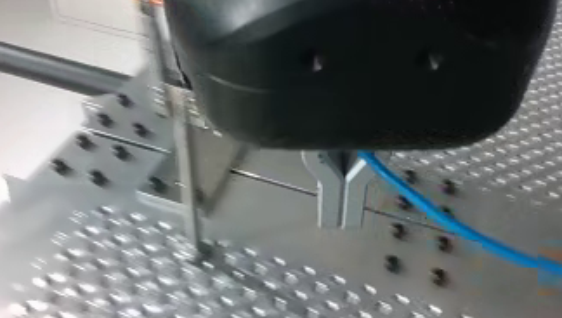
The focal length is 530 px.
[request] If I drew a straight line from the spot at column 45, row 87 to the spot at column 451, row 155, how long would it be in meters?
[reply] 1.487 m
[request] Quick check: how far is the spot at column 92, row 160 from the spot at column 92, row 313 in meters?
[reply] 0.133 m
[request] how far away is the spot at column 78, row 115 from the camera in this shot
(Unit: meters)
[reply] 1.554 m
[request] What is the direct line distance between the spot at column 78, row 115 and the spot at column 89, row 214 in meters?
[reply] 1.290 m
[request] Find the depth of the spot at column 89, row 214. (Unit: meters)
[reply] 0.357 m
[request] If I'm looking through this camera, how far away is the spot at column 92, row 160 in meters?
[reply] 0.397 m
[request] I'm trying to tell which is farther from the camera, the spot at column 92, row 313 or the spot at column 45, row 87.
[reply] the spot at column 45, row 87
